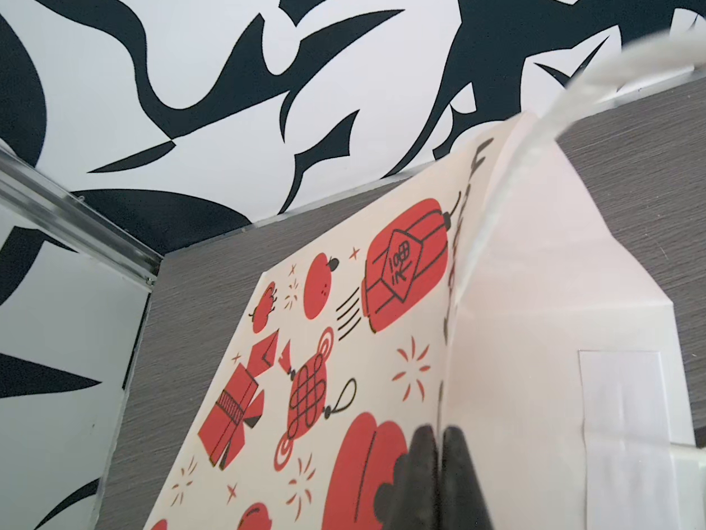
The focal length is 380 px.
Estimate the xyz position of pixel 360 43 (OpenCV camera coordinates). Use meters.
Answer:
(0.010, -0.206, 0.366)

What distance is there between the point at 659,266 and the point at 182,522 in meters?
0.367

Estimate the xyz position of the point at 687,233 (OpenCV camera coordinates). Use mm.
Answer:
(300, -25, 280)

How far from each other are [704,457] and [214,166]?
523mm

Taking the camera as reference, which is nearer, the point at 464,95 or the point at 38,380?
the point at 464,95

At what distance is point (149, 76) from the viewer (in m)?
0.395

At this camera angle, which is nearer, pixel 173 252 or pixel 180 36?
pixel 180 36

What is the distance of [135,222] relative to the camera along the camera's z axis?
1.804 ft

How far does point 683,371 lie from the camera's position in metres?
0.233

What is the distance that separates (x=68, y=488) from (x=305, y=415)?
0.428 metres

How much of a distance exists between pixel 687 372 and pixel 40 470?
0.588m

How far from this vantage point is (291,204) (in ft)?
1.740

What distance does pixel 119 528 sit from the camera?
15.45 inches

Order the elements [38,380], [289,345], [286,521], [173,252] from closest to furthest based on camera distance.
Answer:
[286,521]
[289,345]
[38,380]
[173,252]

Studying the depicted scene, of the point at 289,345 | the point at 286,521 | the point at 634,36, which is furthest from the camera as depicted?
the point at 634,36

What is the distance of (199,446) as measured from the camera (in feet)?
0.769

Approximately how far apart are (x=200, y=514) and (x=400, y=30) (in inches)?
14.76

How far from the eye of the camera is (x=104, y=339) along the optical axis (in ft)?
1.768

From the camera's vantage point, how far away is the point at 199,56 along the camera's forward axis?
0.379 metres

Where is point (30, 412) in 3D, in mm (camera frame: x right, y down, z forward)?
(-303, 131, 457)

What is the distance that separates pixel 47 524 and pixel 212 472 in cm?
34.3

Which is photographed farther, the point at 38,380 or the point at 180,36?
the point at 38,380

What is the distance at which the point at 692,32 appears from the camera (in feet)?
1.106
